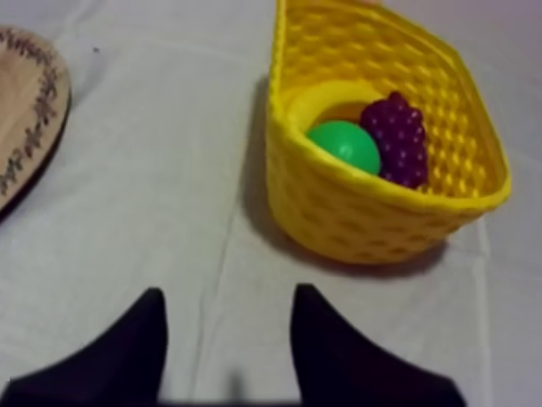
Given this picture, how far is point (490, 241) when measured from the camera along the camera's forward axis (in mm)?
362

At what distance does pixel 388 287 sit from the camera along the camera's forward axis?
0.308 m

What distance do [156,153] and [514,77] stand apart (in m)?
0.578

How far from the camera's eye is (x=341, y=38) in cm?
36.6

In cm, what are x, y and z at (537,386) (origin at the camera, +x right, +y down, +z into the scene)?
(23.0, 15.5, 28.2)

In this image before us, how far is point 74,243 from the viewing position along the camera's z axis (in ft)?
0.885

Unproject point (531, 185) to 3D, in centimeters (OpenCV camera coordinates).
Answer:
(31.1, -2.1, 43.2)

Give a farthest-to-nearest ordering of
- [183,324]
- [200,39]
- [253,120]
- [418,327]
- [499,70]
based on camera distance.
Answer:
[499,70] > [200,39] > [253,120] > [418,327] > [183,324]

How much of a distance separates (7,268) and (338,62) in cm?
33.2

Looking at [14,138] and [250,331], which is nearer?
[250,331]

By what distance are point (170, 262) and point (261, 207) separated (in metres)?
0.084

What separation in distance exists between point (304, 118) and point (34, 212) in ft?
0.761

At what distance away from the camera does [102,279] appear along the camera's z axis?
0.261 metres

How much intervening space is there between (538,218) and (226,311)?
0.358 meters

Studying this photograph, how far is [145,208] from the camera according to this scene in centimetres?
30.0

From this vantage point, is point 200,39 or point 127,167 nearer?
point 127,167

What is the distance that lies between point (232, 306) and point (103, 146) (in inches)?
6.59

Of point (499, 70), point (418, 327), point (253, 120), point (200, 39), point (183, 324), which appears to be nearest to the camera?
point (183, 324)

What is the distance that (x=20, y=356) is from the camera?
0.708 ft

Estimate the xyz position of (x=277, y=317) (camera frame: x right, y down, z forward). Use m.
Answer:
(0.005, 0.076, 0.275)

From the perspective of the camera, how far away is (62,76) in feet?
1.111

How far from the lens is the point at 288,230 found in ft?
0.995

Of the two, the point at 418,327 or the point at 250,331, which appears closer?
the point at 250,331
